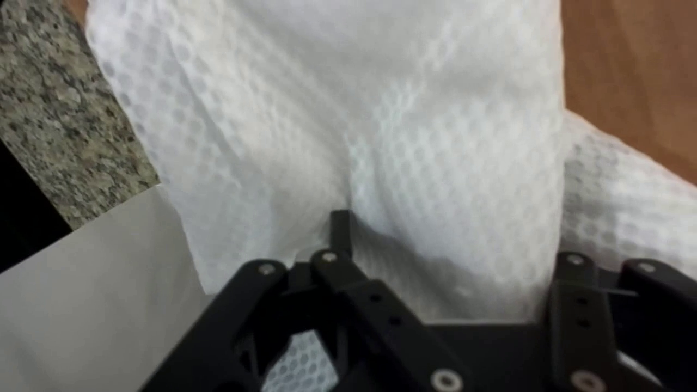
Prompt: Would you say the point at column 57, row 26 sits under 0.6 m away from the camera? Write 1 for yes and 0 for no.
Response: 1

Prompt: Would you say the point at column 85, row 355 sits under 0.37 m away from the camera? Write 1 for yes and 0 for no.
Response: 1

Prompt: Would you say the point at column 185, row 239 sits under 0.2 m away from the camera? Write 1 for yes and 0 for no.
Response: 0

Prompt: Would you say the point at column 511, row 239 sits under 0.09 m away from the camera? Write 1 for yes and 0 for no.
Response: 0

